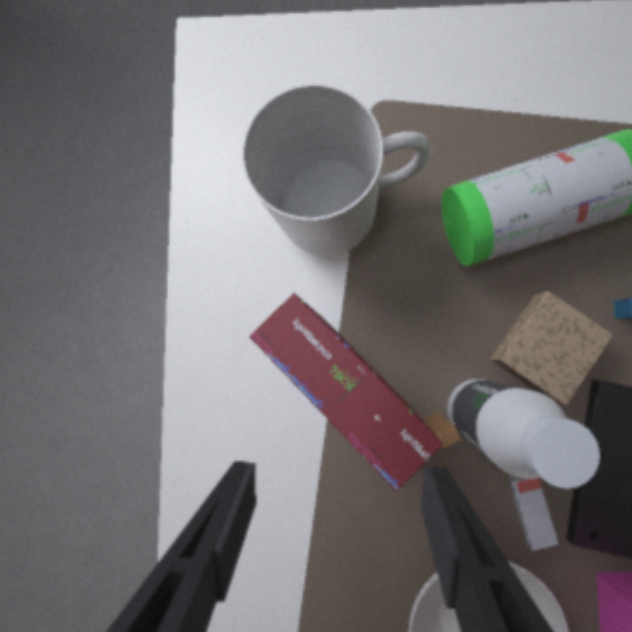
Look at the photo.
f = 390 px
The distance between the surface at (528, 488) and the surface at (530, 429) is 14.2 cm.
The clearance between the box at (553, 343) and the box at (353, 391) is 7.3 cm.
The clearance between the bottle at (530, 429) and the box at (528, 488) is 3.2 cm.
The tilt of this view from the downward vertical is 9 deg.
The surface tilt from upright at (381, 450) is 90 deg.
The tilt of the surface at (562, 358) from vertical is 90 deg.
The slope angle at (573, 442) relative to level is 0 deg.
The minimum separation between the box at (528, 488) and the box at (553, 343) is 5.6 cm.
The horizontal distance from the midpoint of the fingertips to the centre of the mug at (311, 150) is 15.4 cm.
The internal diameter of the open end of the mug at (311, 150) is 8.3 cm.
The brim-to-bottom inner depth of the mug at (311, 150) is 9.0 cm.
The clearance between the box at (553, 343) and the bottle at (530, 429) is 1.4 cm.
